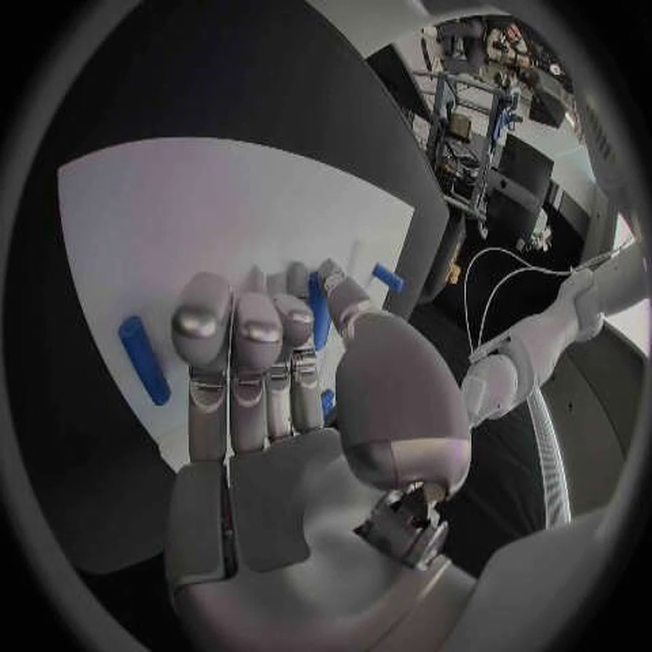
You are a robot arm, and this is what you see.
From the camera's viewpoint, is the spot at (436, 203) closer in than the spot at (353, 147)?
no
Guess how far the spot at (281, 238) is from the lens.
12.5 centimetres
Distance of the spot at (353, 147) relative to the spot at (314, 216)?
6.4 centimetres
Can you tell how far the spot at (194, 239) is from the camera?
8.3 centimetres
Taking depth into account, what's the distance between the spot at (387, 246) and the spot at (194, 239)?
24.3 centimetres
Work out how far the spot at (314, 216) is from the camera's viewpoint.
13.6 centimetres
